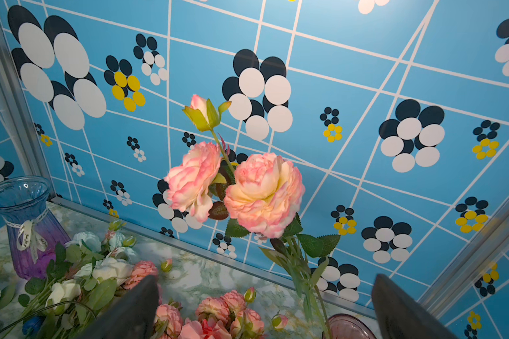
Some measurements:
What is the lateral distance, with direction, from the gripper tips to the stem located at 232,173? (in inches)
1.1 in left
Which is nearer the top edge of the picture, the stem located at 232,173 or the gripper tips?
the stem located at 232,173
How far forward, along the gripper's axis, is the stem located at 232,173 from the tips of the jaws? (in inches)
5.2 in
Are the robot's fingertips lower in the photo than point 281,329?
no
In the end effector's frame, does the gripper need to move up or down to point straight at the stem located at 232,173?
down
